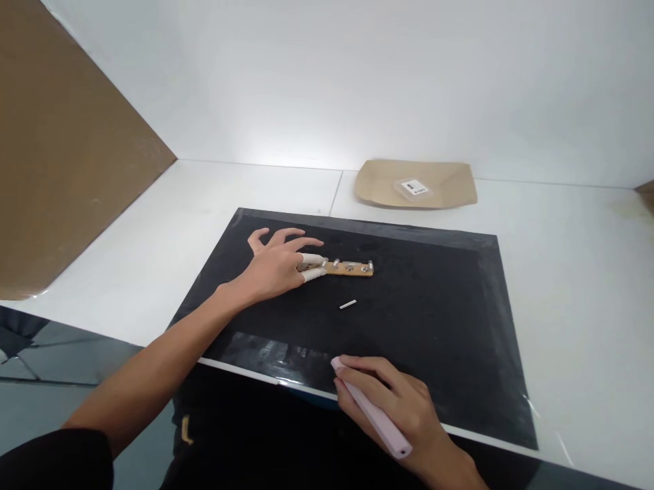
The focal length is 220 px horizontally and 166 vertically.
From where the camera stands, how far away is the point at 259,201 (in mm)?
412

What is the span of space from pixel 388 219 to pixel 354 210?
0.06 metres

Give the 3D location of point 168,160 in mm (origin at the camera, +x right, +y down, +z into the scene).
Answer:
(-376, -267, 454)

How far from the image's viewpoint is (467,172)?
0.41 metres

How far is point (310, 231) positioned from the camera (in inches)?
15.27

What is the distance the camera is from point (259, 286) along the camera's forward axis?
0.25 m

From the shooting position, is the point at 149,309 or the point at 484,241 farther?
the point at 484,241

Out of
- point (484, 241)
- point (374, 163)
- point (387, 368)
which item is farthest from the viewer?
point (374, 163)

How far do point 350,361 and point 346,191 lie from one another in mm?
358

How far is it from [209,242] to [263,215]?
0.12m

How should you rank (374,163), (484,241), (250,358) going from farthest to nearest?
(374,163)
(484,241)
(250,358)

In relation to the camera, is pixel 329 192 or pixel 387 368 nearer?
pixel 387 368

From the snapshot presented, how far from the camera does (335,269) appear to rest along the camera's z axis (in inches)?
13.16

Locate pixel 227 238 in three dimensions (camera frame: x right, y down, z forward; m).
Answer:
(-0.181, -0.015, 0.366)

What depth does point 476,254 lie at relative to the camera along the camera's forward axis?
0.37m

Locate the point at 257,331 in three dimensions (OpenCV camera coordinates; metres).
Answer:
(-0.098, 0.159, 0.288)

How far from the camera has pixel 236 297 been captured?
238 mm

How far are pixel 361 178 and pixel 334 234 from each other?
6.12 inches

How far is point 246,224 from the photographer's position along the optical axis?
38.6cm

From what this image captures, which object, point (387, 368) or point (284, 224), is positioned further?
point (284, 224)

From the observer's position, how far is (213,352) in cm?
27.0

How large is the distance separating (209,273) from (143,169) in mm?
346

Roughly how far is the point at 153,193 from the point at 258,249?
34.7 centimetres
